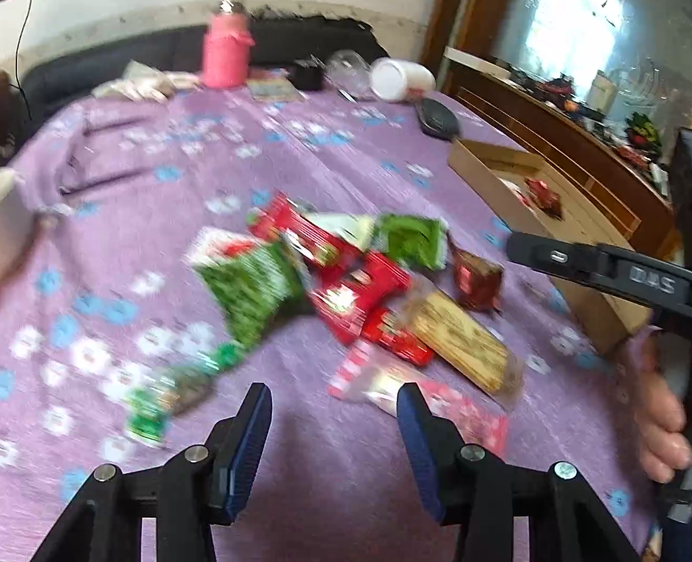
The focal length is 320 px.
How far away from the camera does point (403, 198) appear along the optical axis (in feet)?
0.961

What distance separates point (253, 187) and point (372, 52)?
1.535 metres

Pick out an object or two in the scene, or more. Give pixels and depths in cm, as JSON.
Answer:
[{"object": "golden cracker pack", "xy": [463, 341], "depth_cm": 17.4}]

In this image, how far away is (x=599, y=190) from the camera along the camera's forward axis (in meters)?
0.779

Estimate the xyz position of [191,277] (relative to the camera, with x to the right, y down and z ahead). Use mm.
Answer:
(-97, -3, 189)

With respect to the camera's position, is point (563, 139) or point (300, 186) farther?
point (563, 139)

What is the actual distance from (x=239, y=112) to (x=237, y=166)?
169 millimetres

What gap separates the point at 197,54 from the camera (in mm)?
1033

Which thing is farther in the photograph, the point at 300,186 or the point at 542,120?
the point at 542,120

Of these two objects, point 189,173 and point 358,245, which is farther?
point 189,173

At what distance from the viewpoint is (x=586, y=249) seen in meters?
0.128

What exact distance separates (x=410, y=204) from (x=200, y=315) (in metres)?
0.205

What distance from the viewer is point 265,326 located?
0.176 m

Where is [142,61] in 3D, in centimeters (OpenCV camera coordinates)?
(-84.5, -96.6, 93.6)

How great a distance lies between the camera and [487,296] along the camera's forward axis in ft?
0.674

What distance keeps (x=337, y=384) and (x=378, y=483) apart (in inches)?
2.18

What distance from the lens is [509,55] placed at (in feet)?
3.705

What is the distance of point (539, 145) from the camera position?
94.1 centimetres
